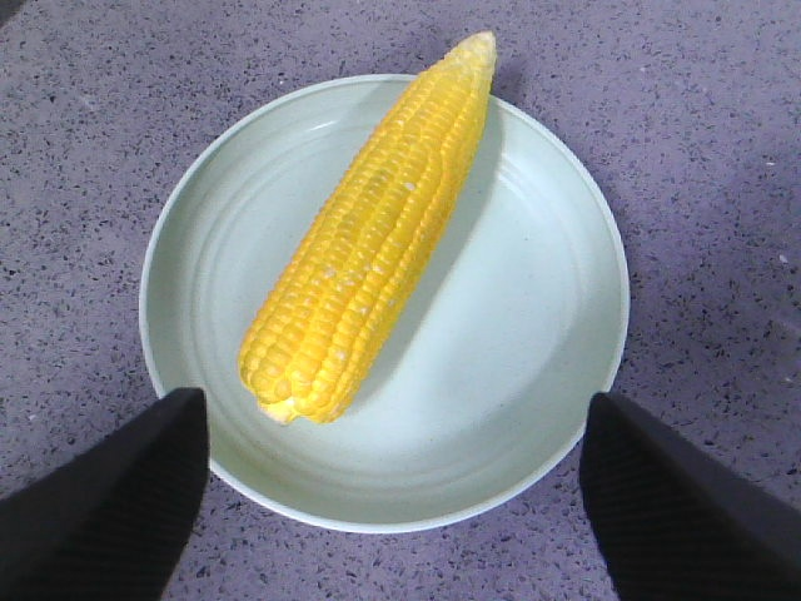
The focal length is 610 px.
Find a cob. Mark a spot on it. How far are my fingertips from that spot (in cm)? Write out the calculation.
Where the fingertips would meet: at (398, 431), depth: about 12.0 cm
Cob: at (318, 332), depth: about 21.6 cm
Forward = object depth - fingertip depth = 21.6 - 12.0 = 9.6 cm
Right of the fingertips: about -2.8 cm
Down from the fingertips: about -1.1 cm
Distance = sqrt(forward^2 + right^2 + down^2) = sqrt(9.6^2 + (-2.8)^2 + (-1.1)^2) = 10.1 cm
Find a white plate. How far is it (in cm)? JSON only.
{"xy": [468, 407], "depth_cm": 25.2}
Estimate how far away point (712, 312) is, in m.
0.270
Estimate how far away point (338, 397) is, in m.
0.219
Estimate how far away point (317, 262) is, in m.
0.224
